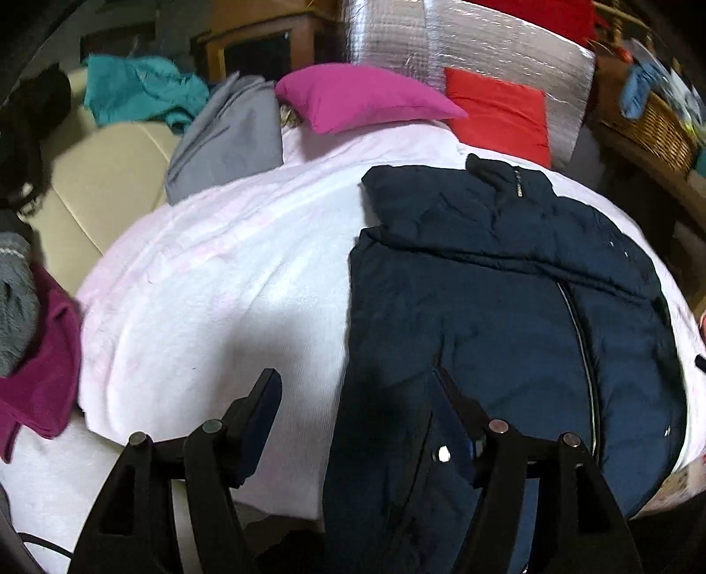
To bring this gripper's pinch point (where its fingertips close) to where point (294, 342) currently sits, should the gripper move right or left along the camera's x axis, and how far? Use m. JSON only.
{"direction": "left", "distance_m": 0.053}

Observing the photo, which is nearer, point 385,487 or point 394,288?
point 385,487

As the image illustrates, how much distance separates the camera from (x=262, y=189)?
0.437m

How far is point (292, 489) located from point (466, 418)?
17.2 centimetres

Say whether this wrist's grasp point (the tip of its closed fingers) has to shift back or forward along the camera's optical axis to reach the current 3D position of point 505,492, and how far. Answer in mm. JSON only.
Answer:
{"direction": "back", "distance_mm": 86}

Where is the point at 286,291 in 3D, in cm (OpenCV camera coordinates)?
(-6.9, -1.0, 27.1)

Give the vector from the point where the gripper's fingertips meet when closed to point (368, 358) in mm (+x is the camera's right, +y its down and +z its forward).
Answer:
(12, 9, 74)

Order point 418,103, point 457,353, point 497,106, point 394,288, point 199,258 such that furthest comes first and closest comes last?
point 497,106, point 418,103, point 199,258, point 394,288, point 457,353

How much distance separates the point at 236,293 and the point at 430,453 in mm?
237

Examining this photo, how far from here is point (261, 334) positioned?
239 millimetres

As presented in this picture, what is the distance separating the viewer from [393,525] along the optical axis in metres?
0.141

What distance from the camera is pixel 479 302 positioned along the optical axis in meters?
0.229

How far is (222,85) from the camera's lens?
1.492 ft

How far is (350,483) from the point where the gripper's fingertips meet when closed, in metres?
0.095

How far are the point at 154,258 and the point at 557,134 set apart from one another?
135.1cm

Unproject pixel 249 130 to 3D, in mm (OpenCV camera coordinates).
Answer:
(-239, -390, 497)

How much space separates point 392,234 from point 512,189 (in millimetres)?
267

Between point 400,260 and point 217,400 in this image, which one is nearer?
point 217,400

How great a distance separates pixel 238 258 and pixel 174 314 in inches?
4.05

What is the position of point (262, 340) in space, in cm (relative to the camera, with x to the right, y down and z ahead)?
(-8.3, 3.6, 23.5)

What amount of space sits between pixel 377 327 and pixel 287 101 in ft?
2.024

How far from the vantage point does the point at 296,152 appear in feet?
1.894

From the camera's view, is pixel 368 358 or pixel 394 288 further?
pixel 394 288

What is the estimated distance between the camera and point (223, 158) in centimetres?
47.3

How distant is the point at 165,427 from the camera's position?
0.612 feet

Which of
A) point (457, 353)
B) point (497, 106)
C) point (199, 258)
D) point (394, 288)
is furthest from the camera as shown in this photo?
point (497, 106)

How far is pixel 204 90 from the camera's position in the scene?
47.7cm
